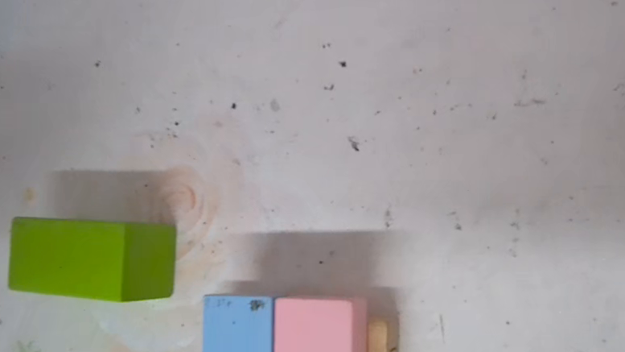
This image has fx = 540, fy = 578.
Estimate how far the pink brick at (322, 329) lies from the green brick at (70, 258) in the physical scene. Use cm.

11.2

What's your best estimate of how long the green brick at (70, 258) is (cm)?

6.6

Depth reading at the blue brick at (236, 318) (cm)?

19.2

